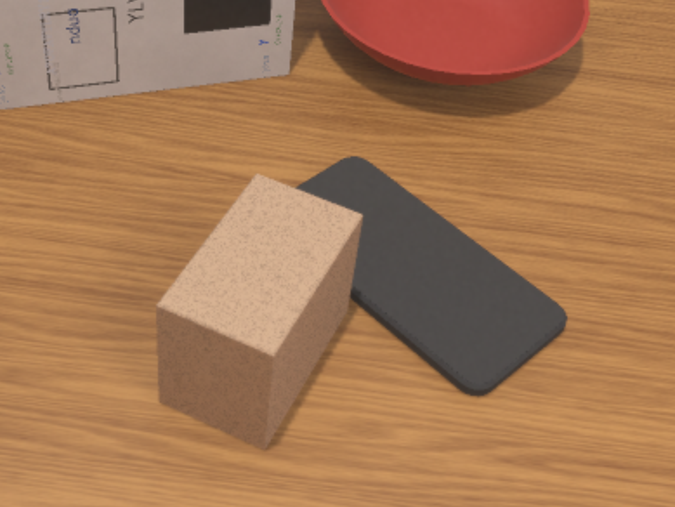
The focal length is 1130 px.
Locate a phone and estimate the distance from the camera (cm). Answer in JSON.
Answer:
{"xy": [438, 282], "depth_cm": 54.1}

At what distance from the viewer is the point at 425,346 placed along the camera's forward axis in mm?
514

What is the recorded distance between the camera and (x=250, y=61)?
632 mm

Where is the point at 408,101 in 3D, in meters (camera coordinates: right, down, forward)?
(0.041, -0.087, 0.643)

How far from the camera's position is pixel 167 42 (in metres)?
0.605

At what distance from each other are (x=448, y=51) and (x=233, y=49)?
0.134 meters

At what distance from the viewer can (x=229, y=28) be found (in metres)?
0.611

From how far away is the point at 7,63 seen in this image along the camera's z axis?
58.4 centimetres

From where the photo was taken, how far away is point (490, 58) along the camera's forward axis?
26.44 inches

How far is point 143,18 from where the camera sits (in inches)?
23.18

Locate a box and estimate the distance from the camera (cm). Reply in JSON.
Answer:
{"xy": [255, 309], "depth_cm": 44.2}

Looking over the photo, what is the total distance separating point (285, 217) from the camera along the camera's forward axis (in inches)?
18.80

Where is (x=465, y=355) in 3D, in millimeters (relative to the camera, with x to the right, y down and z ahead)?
(58, 46, 513)
